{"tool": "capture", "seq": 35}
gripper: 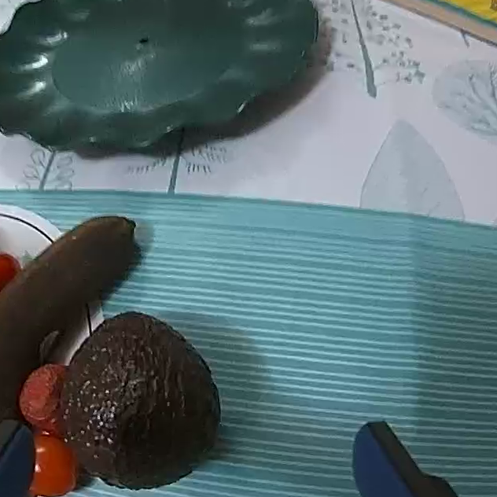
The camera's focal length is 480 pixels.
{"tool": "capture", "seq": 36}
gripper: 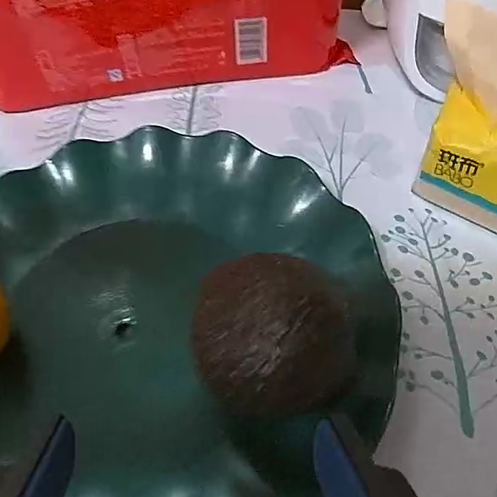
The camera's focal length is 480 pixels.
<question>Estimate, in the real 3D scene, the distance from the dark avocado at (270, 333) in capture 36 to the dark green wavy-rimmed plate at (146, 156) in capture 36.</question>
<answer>Approx. 15.2 cm.</answer>
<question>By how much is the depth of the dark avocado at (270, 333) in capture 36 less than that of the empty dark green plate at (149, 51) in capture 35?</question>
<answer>14.6 cm.</answer>
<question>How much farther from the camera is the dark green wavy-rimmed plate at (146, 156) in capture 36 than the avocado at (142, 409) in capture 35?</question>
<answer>10.8 cm.</answer>
